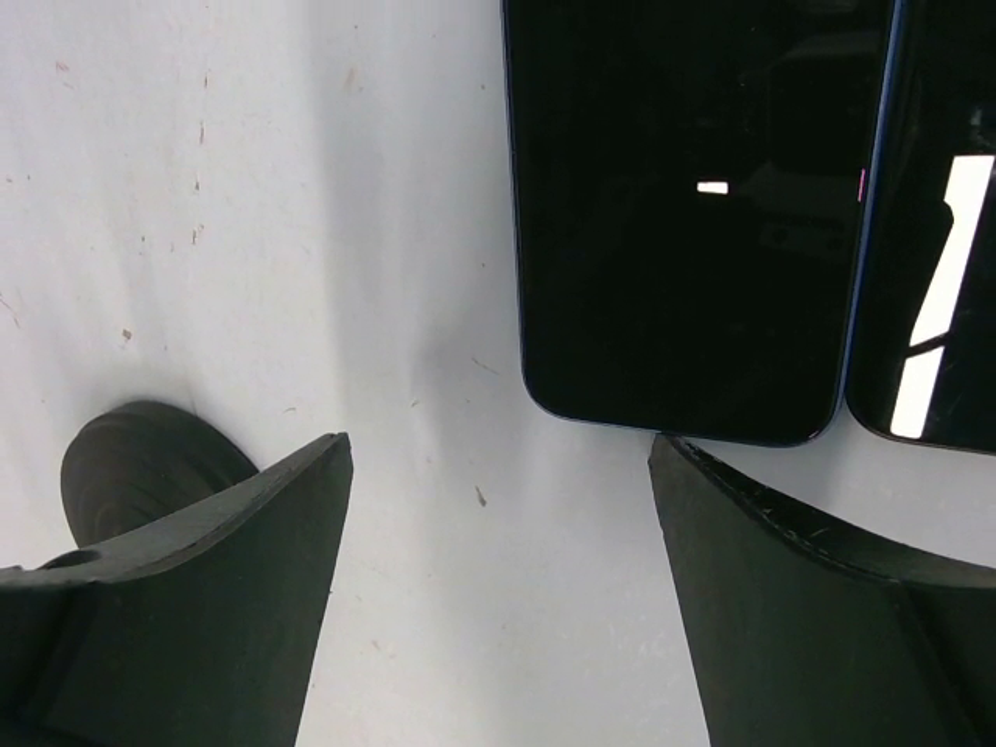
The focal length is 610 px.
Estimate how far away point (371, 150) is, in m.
0.154
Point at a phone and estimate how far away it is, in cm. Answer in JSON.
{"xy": [693, 139], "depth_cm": 11.8}
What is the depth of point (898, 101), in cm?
10.4
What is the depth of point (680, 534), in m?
0.127
